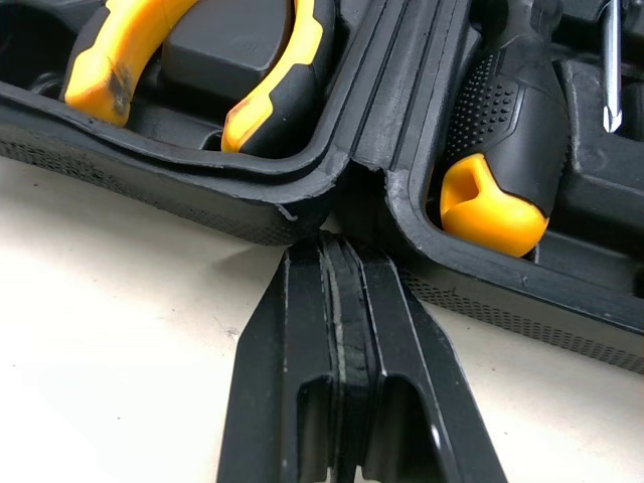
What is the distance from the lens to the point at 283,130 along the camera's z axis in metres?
0.085

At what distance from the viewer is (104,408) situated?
0.091 metres

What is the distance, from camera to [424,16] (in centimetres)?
9.9

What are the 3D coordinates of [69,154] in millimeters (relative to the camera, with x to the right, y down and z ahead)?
(-53, -18, 82)

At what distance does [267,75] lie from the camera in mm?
94

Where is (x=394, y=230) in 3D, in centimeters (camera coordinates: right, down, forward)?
(1.3, -0.2, 7.3)

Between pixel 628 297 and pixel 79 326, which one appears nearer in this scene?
pixel 628 297

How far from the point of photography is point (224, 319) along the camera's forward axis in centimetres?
9.8

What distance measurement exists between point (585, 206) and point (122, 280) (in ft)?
0.382

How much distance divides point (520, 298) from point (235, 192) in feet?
0.176

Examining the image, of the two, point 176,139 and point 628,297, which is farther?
point 176,139

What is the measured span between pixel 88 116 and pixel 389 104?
0.199ft

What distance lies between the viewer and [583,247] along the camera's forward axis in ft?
0.339

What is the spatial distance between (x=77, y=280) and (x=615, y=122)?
14.7 cm

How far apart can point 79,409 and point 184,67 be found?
86 mm

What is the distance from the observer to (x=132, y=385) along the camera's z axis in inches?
3.66

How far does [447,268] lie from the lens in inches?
2.72

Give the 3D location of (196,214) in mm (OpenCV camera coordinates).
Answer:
(-30, -6, 94)

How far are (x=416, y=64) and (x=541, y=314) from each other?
0.060 m

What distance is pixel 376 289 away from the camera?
0.218 ft

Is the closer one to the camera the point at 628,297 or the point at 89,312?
the point at 628,297
